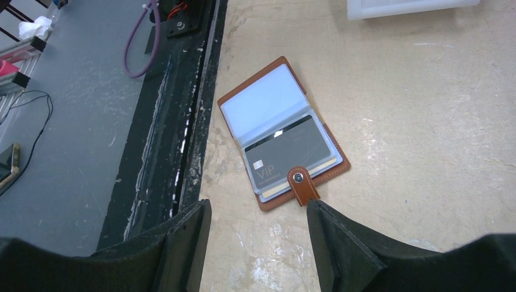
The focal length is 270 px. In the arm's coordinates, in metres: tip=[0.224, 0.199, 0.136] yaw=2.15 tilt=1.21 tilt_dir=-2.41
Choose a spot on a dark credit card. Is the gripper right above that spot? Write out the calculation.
Dark credit card: pixel (294, 147)
Spot straight below the gripper: (310, 219)
Gap right in the image ≈ -0.010 m
Gap up in the image ≈ 0.075 m
Image right, in the arm's axes = (cos(yaw), sin(yaw)) = (cos(2.15), sin(2.15)) = (-0.547, 0.837)
Image up, in the arm's axes = (-sin(yaw), cos(yaw)) = (-0.837, -0.547)
Move = gap right · image right + gap up · image up = -0.010 · (-0.547, 0.837) + 0.075 · (-0.837, -0.547) = (-0.057, -0.049) m
New position = tip + move = (0.224, 0.199) + (-0.057, -0.049) = (0.167, 0.150) m
Distance to move = √((-0.057)² + (-0.049)²) = 0.075 m
Lined up (within 0.02 m)? 0.075 ≥ 0.02, so no
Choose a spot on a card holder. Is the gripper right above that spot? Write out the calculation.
Card holder: pixel (268, 103)
Spot straight below the gripper: (310, 219)
Gap right in the image ≈ -0.038 m
Gap up in the image ≈ 0.132 m
Image right, in the arm's axes = (cos(yaw), sin(yaw)) = (cos(2.15), sin(2.15)) = (-0.547, 0.837)
Image up, in the arm's axes = (-sin(yaw), cos(yaw)) = (-0.837, -0.547)
Move = gap right · image right + gap up · image up = -0.038 · (-0.547, 0.837) + 0.132 · (-0.837, -0.547) = (-0.090, -0.104) m
New position = tip + move = (0.224, 0.199) + (-0.090, -0.104) = (0.134, 0.095) m
Distance to move = √((-0.090)² + (-0.104)²) = 0.138 m
Lined up (within 0.02 m)? 0.138 ≥ 0.02, so no
